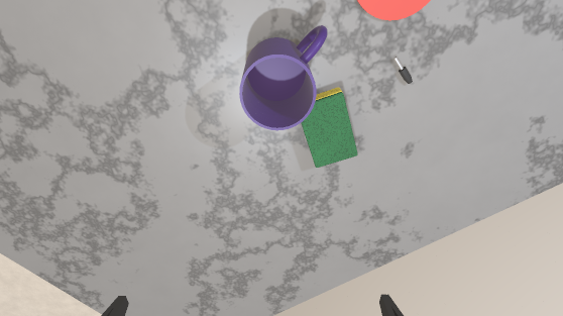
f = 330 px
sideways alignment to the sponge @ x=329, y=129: right 77mm
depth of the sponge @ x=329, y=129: 432mm
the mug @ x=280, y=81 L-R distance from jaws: right 14mm
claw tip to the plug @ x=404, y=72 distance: 376mm
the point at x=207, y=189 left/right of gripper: left
